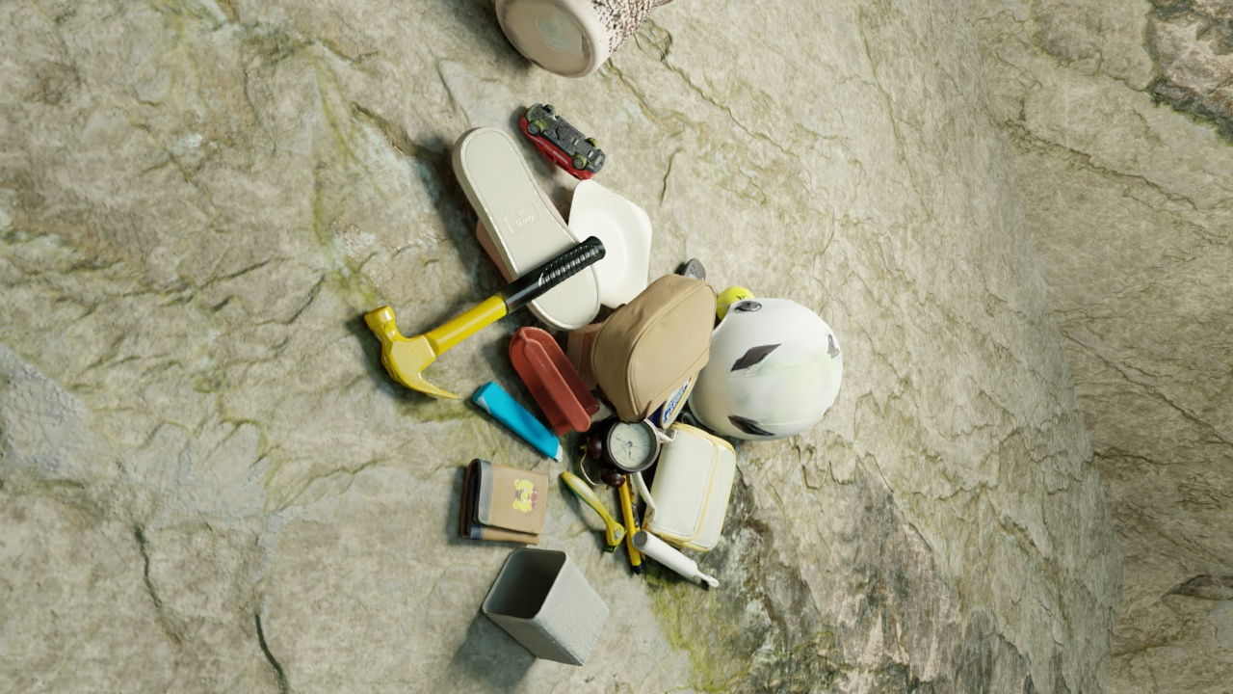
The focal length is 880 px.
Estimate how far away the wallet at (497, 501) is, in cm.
102.6
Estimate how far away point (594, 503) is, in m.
1.12
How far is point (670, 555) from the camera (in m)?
1.23
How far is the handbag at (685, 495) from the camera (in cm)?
123.3
